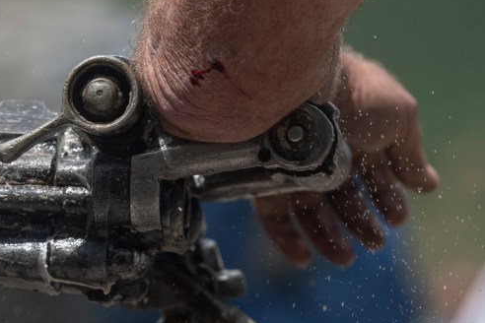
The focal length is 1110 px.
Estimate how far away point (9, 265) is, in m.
0.635
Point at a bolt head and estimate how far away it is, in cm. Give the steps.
Position in the image: (102, 97)
Edge pixels: (91, 81), (113, 116)
Span in the image = √((113 - 91)² + (116 - 81)²) = 41 px
Actual span ≈ 2.4 cm
Distance from the camera = focal length · actual span / span in the image = 1110 · 2.4 / 41 = 65.0 cm
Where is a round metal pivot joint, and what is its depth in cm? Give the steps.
Position in the image: (102, 96)
Edge pixels: (83, 130), (123, 58)
Span in the image = √((123 - 83)² + (130 - 58)²) = 82 px
Actual span ≈ 4.7 cm
Distance from the camera = focal length · actual span / span in the image = 1110 · 4.7 / 82 = 63.6 cm
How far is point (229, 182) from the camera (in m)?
0.706
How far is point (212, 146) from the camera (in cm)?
63.0
